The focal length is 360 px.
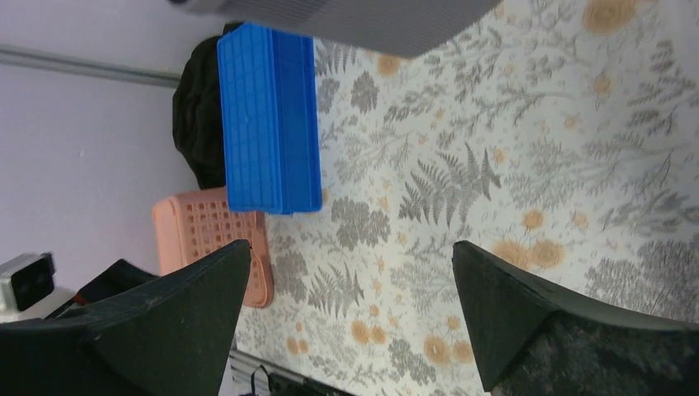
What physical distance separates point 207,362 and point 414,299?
436 millimetres

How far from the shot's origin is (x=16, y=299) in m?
0.32

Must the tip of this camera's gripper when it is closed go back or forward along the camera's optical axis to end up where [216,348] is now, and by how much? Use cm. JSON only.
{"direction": "back", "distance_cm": 3.8}

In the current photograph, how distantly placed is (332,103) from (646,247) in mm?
460

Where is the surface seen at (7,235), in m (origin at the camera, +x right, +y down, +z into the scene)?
(-0.663, 0.064, 0.676)

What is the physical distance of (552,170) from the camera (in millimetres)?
373

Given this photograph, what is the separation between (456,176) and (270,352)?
23.56 inches

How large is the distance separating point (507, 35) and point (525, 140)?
0.12m

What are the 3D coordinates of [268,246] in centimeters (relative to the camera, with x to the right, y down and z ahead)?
(-18.3, 9.5, 77.0)

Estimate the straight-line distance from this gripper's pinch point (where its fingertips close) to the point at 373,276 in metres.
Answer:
0.43

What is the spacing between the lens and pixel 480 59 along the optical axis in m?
0.42

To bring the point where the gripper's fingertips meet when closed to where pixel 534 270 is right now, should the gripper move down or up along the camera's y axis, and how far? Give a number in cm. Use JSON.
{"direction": "down", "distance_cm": 5.7}

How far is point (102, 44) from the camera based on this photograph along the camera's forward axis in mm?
732

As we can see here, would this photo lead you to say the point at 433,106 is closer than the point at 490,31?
No

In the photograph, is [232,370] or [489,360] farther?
[232,370]

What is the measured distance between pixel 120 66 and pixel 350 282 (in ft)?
2.42

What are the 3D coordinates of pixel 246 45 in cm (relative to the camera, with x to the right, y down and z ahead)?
(-18.6, -27.2, 61.8)

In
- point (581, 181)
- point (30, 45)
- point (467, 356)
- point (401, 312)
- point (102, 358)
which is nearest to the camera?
point (102, 358)

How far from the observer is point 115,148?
0.82m

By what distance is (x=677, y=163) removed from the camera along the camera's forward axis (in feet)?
1.00

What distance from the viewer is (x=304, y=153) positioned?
612 mm

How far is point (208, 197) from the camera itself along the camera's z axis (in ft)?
2.33

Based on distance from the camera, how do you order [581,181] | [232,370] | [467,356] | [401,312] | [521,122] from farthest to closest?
[232,370]
[401,312]
[467,356]
[521,122]
[581,181]

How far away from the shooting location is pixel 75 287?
741 millimetres

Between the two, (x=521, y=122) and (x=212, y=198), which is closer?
(x=521, y=122)

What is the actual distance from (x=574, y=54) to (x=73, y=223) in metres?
0.93

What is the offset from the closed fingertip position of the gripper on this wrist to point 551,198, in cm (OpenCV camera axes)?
(21.1, -2.2, 22.7)
